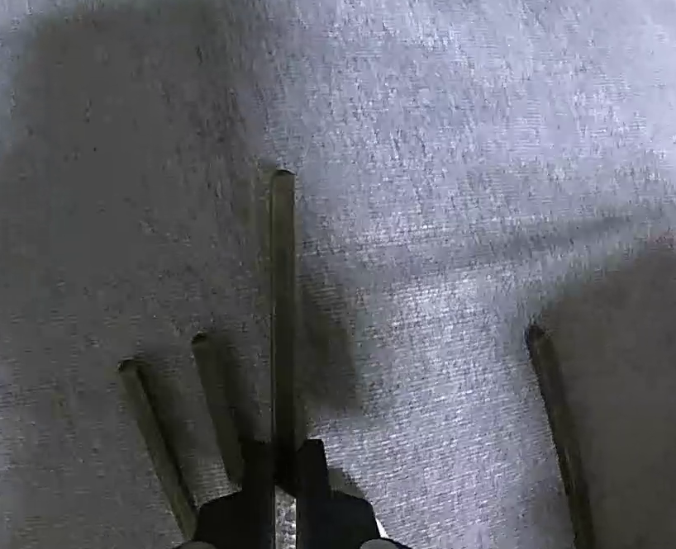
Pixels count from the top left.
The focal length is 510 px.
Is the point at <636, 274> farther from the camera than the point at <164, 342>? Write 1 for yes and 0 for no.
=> 1
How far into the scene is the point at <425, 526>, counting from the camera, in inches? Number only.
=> 5.9
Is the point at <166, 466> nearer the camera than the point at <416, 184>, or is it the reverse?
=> point at <166, 466>
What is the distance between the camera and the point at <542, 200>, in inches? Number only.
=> 6.4
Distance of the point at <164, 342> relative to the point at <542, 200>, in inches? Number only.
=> 5.1
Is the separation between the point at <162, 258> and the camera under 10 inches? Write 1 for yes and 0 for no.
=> 1
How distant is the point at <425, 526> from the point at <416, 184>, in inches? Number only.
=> 4.3
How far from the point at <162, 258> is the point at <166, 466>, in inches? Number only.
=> 2.4
